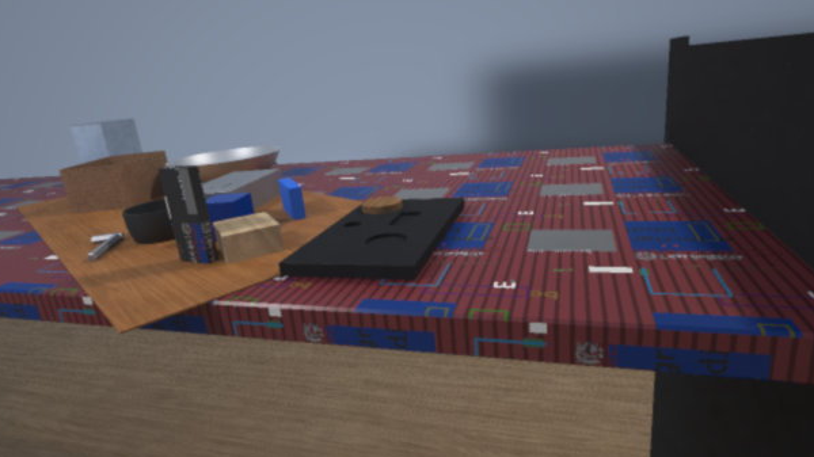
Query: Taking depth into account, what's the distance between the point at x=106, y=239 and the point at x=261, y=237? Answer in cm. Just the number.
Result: 21.8
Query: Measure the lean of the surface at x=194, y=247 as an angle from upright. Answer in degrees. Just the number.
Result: 0
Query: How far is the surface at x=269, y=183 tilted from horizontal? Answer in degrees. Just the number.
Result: 89
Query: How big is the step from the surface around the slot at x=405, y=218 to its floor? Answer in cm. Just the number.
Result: 0.4
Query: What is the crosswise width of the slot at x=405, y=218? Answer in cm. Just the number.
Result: 2.1
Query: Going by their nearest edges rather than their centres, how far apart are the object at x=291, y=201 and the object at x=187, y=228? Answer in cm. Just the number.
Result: 11.8
